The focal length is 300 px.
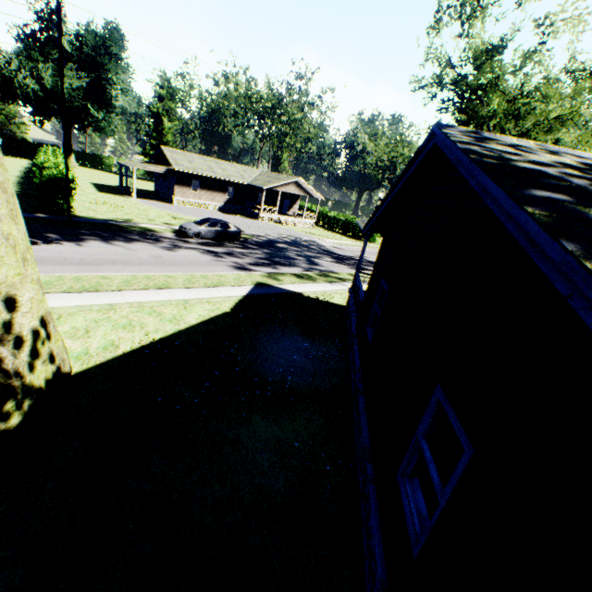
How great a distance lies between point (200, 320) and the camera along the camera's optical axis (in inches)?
445

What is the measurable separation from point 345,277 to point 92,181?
42818 millimetres

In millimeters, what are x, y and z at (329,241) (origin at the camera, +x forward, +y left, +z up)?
(36031, -4110, 6587)

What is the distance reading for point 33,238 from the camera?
16.0 metres

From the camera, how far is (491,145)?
12.0ft

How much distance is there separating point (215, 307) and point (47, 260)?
27.3 feet

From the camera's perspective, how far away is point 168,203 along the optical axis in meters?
38.5

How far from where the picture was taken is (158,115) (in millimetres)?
59094

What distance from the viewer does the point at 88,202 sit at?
28484mm

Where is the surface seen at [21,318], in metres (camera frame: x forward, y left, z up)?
(5.50, 5.10, -0.42)

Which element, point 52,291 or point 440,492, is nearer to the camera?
point 440,492

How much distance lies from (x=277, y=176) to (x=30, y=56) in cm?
4613

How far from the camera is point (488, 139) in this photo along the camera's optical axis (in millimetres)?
4078

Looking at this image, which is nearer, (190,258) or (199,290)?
(199,290)

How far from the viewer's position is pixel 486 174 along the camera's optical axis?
2.47 metres

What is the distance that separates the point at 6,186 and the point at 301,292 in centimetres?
1254

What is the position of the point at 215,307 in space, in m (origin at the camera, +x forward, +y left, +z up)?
(12.65, 3.42, -0.49)

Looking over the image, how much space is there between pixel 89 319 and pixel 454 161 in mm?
11021

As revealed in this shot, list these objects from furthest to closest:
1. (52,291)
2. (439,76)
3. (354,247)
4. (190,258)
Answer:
(354,247) > (439,76) > (190,258) > (52,291)

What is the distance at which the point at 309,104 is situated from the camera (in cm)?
6347

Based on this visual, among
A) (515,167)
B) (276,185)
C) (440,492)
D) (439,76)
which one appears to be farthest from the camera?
(276,185)

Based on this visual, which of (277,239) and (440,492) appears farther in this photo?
(277,239)

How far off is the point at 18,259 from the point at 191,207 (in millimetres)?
37049
